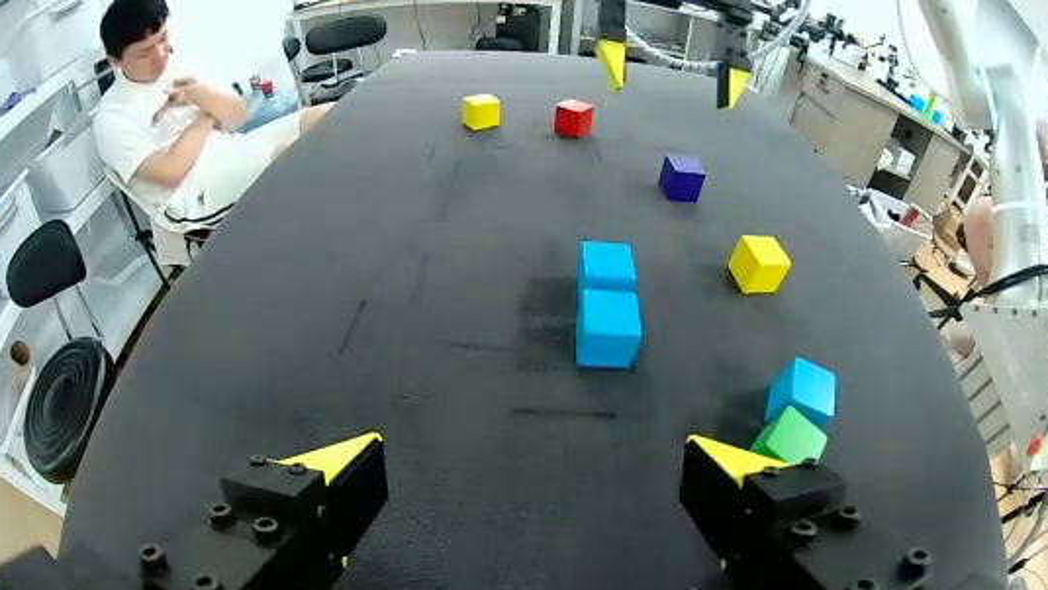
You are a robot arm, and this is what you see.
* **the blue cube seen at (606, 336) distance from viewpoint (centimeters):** 20.3
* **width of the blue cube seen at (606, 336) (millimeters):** 33
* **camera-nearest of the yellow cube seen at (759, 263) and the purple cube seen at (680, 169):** yellow cube
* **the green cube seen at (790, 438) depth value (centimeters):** 16.1
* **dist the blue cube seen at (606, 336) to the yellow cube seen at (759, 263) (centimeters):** 12.9
